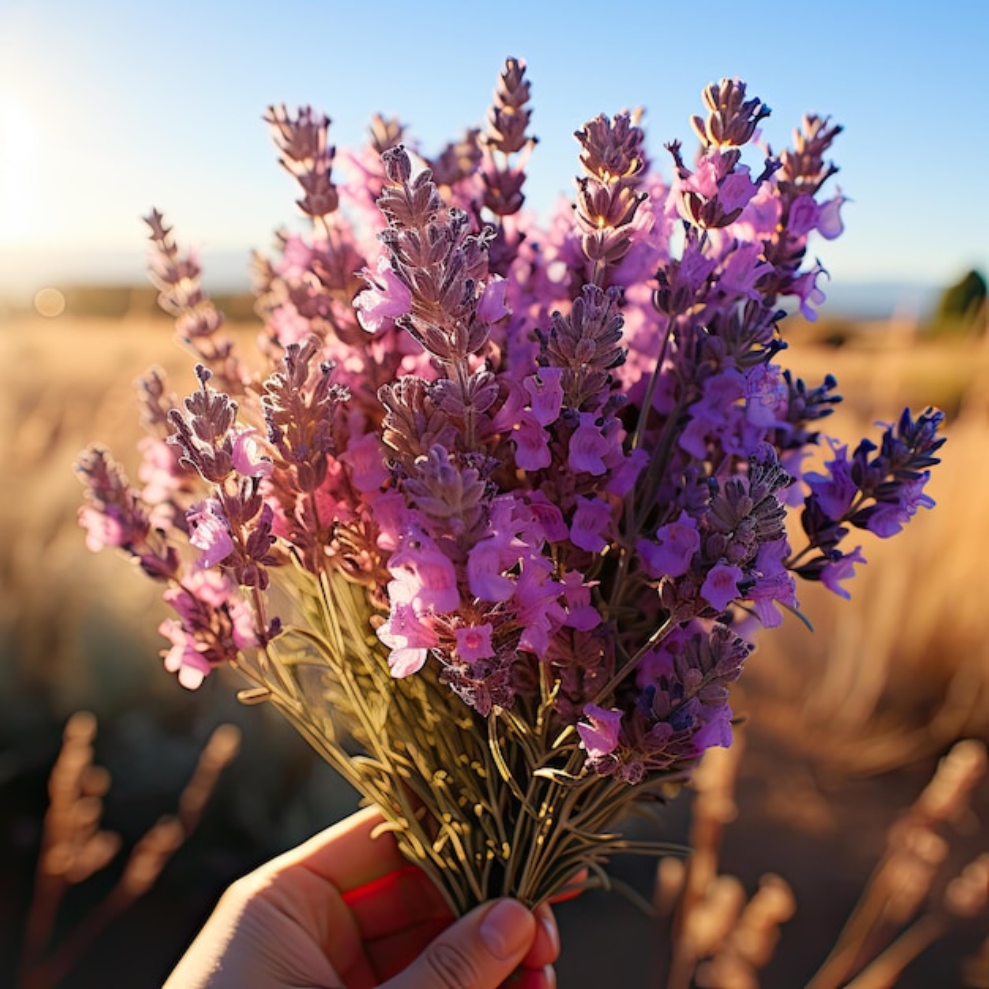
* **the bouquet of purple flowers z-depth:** 18 inches
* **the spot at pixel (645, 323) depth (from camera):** 19 inches
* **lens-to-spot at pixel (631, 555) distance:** 18 inches
